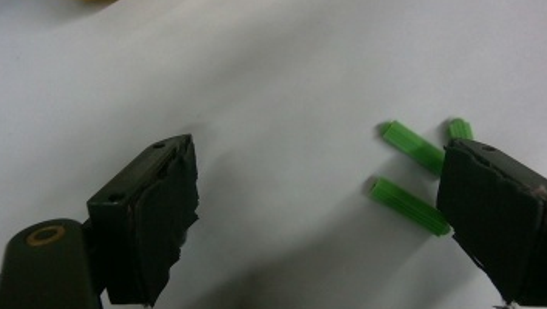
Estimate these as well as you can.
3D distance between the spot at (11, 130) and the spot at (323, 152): 0.104 metres.
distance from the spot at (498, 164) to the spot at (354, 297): 0.055 metres.
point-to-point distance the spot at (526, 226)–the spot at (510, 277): 0.011 metres.
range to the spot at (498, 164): 0.071 metres.
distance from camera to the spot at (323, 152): 0.107 metres.
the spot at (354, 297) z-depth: 0.099 metres.
